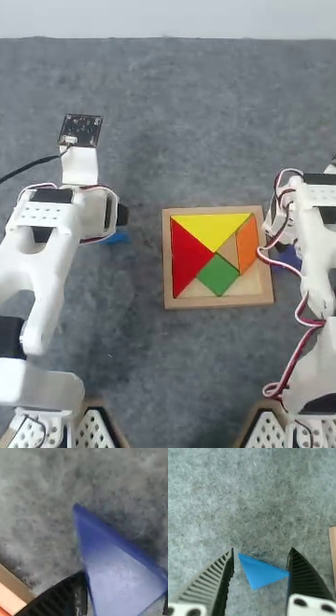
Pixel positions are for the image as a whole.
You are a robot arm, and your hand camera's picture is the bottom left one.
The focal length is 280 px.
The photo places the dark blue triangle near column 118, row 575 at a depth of 106 mm.
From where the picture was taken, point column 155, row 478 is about 100 mm away.
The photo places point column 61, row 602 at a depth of 105 mm.
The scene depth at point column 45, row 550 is 120 mm.
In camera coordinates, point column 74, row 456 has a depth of 101 mm.
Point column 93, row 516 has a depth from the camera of 107 mm.
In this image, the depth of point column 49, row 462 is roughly 103 mm.
